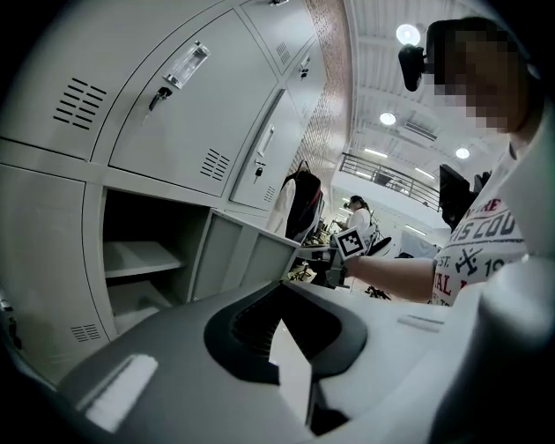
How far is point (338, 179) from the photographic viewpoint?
15.642ft

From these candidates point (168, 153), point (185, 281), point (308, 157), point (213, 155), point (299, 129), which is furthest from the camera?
point (308, 157)

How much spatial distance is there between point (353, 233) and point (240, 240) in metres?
0.292

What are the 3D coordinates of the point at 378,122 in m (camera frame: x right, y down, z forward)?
(4.075, -4.021, 3.794)

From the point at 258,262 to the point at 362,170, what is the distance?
19.538 ft

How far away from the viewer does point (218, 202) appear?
1.141 feet

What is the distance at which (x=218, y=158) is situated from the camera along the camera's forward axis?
11.30 inches

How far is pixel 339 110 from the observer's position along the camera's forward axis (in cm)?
241.3

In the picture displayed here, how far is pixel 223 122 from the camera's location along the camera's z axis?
0.253m

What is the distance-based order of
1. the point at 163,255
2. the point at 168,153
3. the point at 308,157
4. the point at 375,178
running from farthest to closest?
the point at 375,178 → the point at 308,157 → the point at 163,255 → the point at 168,153

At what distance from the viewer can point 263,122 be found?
351 millimetres

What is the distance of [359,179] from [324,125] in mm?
3441

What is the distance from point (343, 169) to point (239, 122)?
18.644ft

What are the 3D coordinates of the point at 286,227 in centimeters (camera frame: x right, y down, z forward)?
(8.8, 5.4, 125.3)

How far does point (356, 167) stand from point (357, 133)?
1799mm

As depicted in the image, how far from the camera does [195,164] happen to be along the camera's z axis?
246mm

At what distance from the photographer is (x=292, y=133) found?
0.509 meters

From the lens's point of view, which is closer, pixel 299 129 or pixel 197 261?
pixel 197 261

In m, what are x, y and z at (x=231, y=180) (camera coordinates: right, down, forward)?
(-0.131, -0.118, 0.354)

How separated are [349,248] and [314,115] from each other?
196.8cm

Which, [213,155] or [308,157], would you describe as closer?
[213,155]

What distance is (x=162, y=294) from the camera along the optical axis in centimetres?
39.5

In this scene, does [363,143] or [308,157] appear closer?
[308,157]
